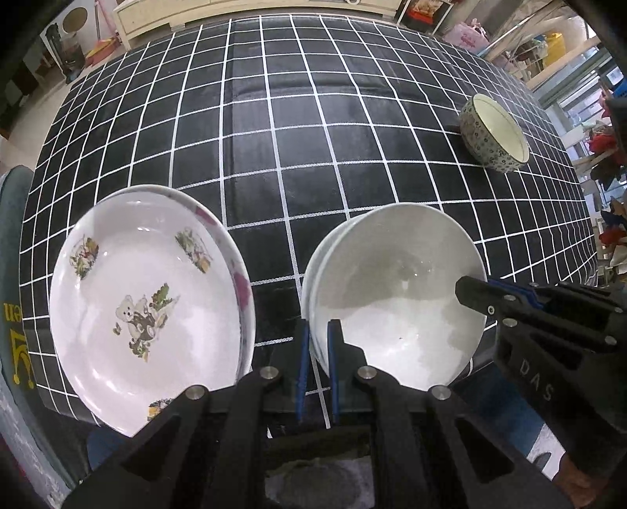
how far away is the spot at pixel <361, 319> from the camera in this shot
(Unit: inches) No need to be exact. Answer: Approx. 7 in.
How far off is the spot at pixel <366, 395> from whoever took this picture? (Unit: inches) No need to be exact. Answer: Approx. 3 in.
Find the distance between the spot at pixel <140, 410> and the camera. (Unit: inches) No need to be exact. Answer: Approx. 5 in.
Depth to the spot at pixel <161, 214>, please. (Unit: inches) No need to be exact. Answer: Approx. 6 in.
